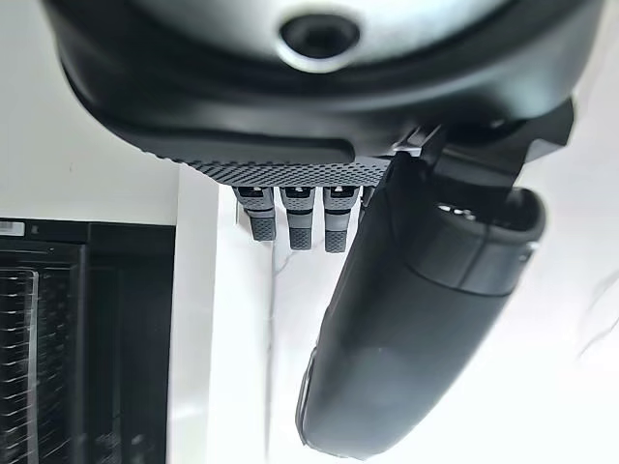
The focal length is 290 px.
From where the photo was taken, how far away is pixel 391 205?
0.212 ft

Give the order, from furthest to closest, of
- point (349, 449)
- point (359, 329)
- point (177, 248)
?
point (177, 248)
point (349, 449)
point (359, 329)

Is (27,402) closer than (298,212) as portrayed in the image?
No

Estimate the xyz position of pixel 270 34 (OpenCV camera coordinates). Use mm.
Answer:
(-8, -32, 45)

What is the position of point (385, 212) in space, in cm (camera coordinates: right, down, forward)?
(1.4, -0.7, 6.6)

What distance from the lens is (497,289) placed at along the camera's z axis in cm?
6.2

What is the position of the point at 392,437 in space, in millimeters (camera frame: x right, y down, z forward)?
(22, 60, 92)

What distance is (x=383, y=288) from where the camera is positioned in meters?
0.069

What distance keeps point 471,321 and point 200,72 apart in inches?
2.88

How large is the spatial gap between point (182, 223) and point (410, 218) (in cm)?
27.5

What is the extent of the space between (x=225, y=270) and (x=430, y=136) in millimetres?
297

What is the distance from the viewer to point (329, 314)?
0.086 metres

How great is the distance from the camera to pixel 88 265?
0.320 metres

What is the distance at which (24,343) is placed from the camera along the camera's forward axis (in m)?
0.324

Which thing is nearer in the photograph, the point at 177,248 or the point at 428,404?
the point at 428,404

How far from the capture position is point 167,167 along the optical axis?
314 millimetres

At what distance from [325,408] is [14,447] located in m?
0.456

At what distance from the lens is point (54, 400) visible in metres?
0.326

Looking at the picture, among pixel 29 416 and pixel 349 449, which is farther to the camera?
pixel 29 416

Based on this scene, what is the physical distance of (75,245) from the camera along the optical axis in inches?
12.49

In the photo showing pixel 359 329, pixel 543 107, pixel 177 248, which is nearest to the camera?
pixel 543 107

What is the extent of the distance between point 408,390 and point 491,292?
0.122 feet
